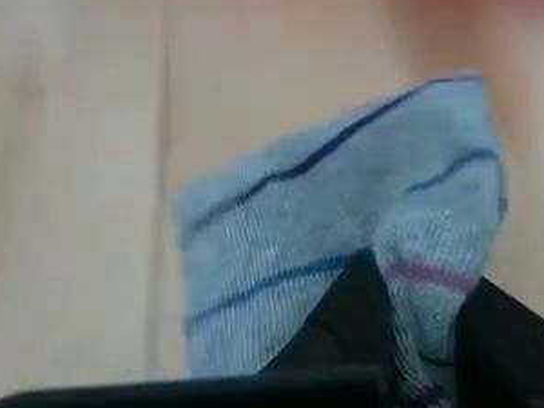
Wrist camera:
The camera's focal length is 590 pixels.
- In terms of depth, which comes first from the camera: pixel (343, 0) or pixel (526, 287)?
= pixel (526, 287)
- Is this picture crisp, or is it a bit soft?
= It is rather soft and blurry, with little fine detail.
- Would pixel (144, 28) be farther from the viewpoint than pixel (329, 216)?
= yes
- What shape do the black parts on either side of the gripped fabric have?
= They look angular and roughly triangular, narrowing toward the fabric.
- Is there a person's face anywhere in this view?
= No, there is no face in view.
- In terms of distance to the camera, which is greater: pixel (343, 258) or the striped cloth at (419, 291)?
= pixel (343, 258)
